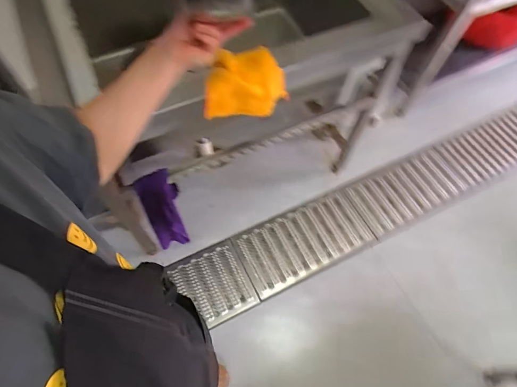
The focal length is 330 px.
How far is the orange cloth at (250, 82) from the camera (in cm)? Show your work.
Opposite edges: (204, 83), (286, 84)
True span: about 19.5 cm
Span in the image = sqrt((286 - 204)^2 + (84 - 83)^2) = 82 px
Depth = focal length * true span / span in the image = 330 * 19.5 / 82 = 78.5 cm
